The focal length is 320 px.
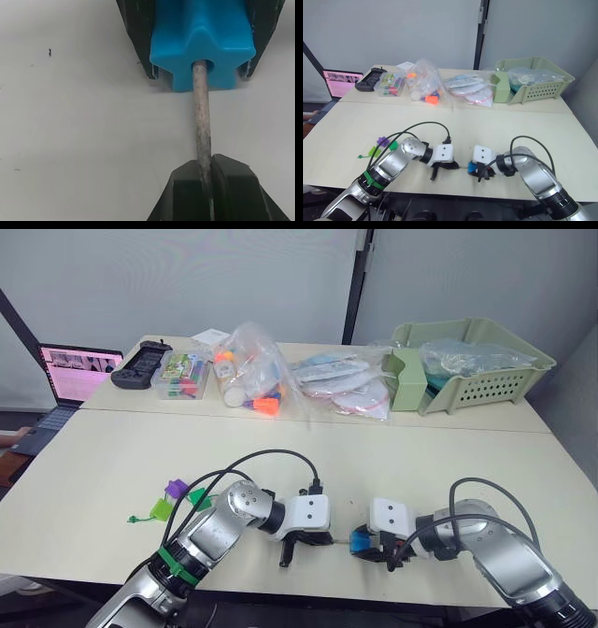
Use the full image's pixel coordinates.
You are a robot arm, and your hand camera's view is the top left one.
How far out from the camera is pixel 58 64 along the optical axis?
129mm

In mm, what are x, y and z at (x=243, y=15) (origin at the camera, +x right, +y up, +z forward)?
(31, 30, 102)

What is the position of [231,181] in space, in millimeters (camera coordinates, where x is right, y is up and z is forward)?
(19, -16, 72)

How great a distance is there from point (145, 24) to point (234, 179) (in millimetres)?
57

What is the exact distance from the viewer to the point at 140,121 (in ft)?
0.366

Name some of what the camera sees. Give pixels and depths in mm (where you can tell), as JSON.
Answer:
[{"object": "lace", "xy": [202, 127]}, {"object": "blue block", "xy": [200, 37], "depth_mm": 93}]

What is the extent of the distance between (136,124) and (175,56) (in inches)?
1.07

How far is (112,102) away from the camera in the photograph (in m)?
0.117

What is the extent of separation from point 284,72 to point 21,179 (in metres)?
0.100

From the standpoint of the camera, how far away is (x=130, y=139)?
0.355 feet

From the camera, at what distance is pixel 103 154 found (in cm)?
10.6

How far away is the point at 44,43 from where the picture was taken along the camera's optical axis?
135mm

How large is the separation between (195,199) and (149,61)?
0.185 feet

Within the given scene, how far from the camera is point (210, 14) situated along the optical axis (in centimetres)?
9.8

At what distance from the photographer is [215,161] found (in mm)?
89
